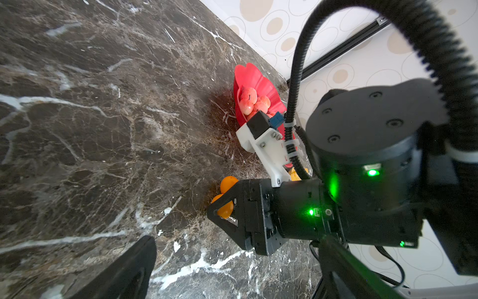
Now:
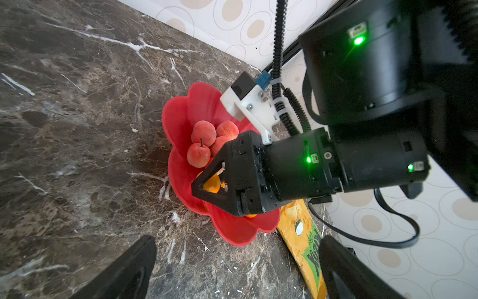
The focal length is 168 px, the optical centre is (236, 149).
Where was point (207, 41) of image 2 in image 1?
[251, 46]
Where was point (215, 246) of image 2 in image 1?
[249, 164]
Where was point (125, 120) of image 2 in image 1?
[208, 72]
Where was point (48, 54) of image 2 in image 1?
[179, 25]
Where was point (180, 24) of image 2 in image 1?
[236, 29]
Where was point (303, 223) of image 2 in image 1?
hidden
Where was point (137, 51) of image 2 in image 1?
[214, 38]
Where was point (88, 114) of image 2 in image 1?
[194, 61]
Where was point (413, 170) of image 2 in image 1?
moved
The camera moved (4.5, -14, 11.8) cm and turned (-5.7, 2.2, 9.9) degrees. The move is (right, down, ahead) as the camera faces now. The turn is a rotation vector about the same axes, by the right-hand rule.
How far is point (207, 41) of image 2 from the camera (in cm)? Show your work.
Same point in image 1: (251, 46)
Lens distortion: small, but non-square pixels can throw off triangulation
Estimated depth ~ 46.8 cm
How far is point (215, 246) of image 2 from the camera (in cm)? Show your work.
Same point in image 1: (249, 164)
Lens distortion: small, but non-square pixels can throw off triangulation
Estimated depth ~ 24.2 cm
